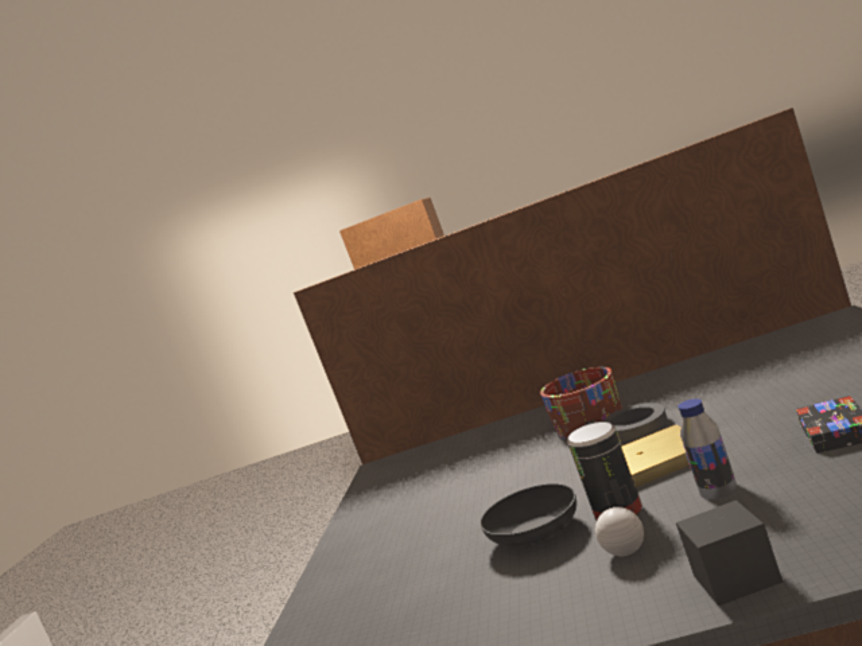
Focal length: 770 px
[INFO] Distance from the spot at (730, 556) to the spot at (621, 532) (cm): 16
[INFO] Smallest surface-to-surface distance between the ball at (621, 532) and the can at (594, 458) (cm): 4
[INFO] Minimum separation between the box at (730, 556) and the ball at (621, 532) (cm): 8
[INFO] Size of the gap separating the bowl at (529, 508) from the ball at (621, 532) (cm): 7
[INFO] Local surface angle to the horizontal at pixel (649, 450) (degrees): 0
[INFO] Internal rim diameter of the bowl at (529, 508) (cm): 14
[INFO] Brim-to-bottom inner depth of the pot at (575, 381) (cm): 8
